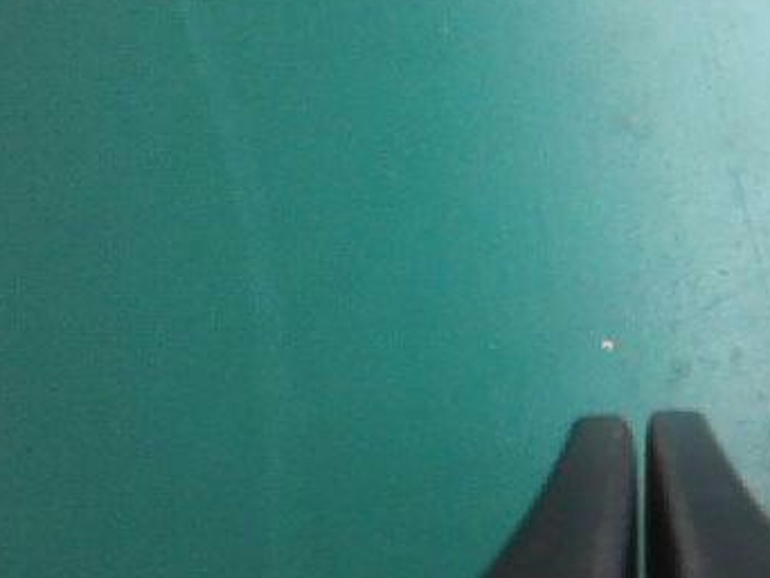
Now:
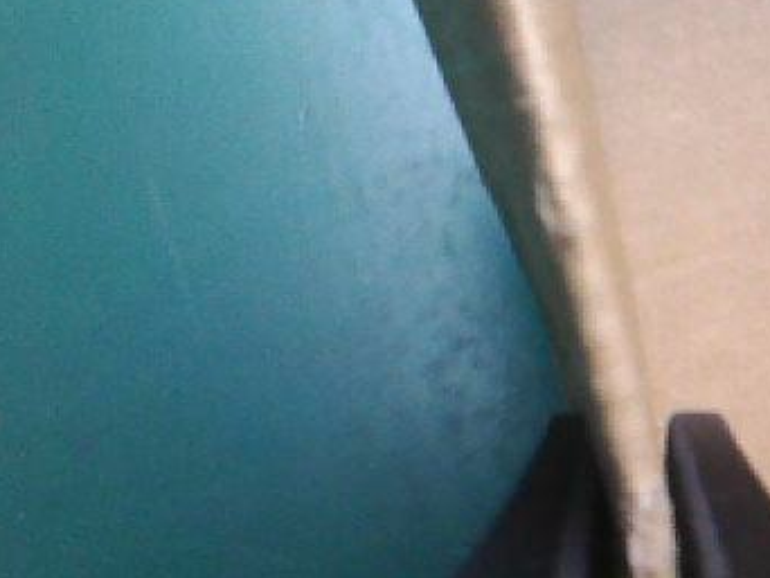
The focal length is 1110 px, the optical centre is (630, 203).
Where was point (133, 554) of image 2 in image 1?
hidden
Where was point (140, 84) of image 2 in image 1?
[727, 98]
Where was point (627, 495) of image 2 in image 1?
moved
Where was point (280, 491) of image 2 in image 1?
out of view
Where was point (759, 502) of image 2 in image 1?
on the gripper
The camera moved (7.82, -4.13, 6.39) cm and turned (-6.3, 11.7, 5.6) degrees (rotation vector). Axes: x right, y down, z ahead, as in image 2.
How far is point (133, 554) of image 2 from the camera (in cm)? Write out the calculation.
In image 1: hidden, so can't triangulate
Depth by eye ≈ 25.8 cm
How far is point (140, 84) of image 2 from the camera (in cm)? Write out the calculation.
In image 1: (727, 98)
Lens distortion: small
Without the rotation = (727, 98) rotated by (6.3, -11.7, -5.6) degrees = (482, -26)
Parallax in x = 482 - 140 = 342 px
Pixels from centre = 482 - 630 = -148 px
Depth = (focal length · move right - pixels from centre · move ahead) / parallax = (1110 · 7.82 - (-148) · 6.39) / 342 = (8680.2 - (-945.72)) / 342 = 9625.92 / 342 = 28.1 cm
